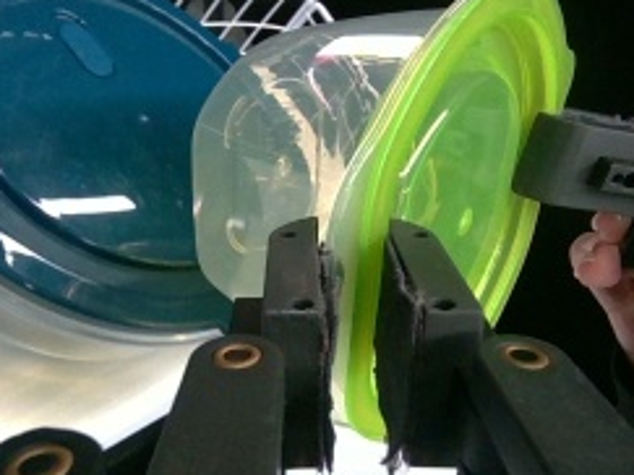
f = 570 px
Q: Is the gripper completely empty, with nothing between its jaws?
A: No, it isn't.
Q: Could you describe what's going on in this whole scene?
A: Black gripper jaws are closed around the edge of a clear plastic container with a bright green lid. A container with a dark blue lid sits to the left, with part of a white wire rack above it. On the right, another dark gripper-like piece touches the green lid, and someone's fingers are visible just below it against a dark background.
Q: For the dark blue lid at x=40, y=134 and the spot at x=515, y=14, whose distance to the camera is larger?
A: dark blue lid at x=40, y=134
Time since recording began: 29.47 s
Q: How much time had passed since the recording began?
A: 29.47 s
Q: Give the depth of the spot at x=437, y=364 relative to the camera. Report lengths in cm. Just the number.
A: 7.7
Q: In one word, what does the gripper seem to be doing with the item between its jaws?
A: Grasping
